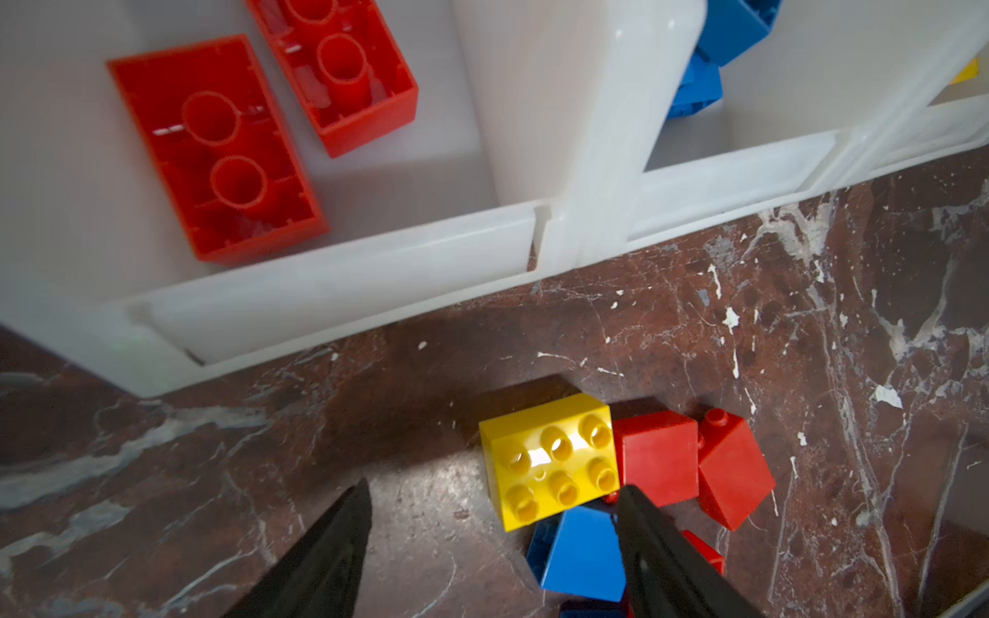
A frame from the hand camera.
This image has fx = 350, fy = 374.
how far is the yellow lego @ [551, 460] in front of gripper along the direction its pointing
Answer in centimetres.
about 2.8 centimetres
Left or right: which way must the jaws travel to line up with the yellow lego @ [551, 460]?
right
